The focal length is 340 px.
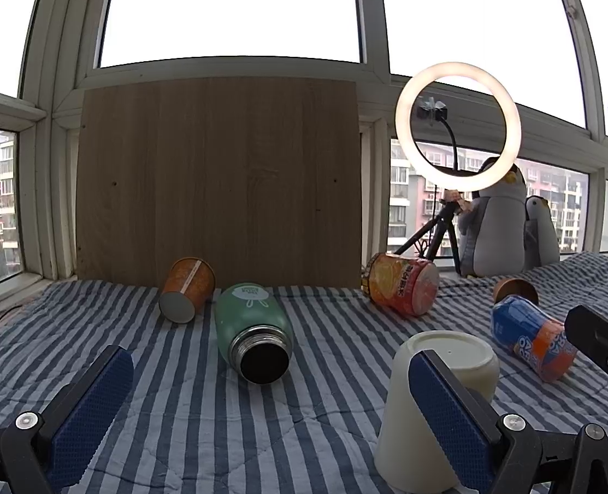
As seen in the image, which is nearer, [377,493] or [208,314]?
[377,493]

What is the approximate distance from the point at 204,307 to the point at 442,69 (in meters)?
0.580

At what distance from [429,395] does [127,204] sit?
0.590 m

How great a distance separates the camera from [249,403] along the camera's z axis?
0.268m

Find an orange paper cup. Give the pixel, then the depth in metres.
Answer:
[187,288], 0.414 metres

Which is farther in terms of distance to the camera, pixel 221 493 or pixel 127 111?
pixel 127 111

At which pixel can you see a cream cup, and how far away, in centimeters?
(407, 428), 17.1 centimeters

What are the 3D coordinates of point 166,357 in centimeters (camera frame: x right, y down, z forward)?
(-14.7, 12.1, 32.9)

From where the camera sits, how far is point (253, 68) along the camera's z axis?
0.594 metres

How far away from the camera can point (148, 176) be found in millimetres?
550

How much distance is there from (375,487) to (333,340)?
220 mm

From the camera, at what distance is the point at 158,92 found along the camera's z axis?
1.773ft

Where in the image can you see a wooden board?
(218,182)

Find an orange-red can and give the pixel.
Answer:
(404, 284)

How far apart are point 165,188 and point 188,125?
123mm

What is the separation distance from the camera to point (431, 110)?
613 mm

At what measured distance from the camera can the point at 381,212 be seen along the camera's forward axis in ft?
2.241

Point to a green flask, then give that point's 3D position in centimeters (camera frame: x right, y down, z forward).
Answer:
(253, 335), at (-4.4, 7.9, 28.9)

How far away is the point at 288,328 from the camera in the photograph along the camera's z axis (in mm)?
321

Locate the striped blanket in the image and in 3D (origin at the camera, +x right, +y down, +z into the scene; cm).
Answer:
[214,423], at (-6.8, 14.1, 23.5)

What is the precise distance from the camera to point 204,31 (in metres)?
0.582

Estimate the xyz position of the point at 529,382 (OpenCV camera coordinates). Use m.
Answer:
(0.245, 0.142, 0.280)

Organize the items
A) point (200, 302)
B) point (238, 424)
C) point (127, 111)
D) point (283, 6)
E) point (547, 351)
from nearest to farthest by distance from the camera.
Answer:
point (238, 424) → point (547, 351) → point (200, 302) → point (127, 111) → point (283, 6)
